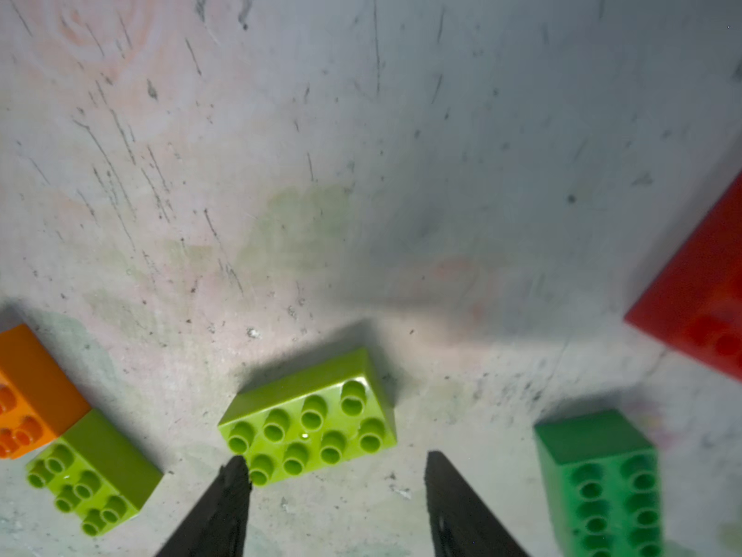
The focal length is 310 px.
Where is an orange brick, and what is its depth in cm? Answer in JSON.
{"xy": [20, 399], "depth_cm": 13.4}
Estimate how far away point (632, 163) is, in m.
0.097
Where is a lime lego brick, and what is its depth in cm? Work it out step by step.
Pixel: (100, 478)
Edge pixels: (57, 439), (133, 516)
Size in the image = √((133 - 57)² + (516 - 439)²) = 108 px
True size ≈ 4.8 cm
Distance from the camera = focal length · true size / size in the image = 310 · 4.8 / 108 = 13.8 cm
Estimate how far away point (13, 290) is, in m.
0.143
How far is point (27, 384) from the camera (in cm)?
13.6
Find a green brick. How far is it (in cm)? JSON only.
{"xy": [314, 420], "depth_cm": 11.8}
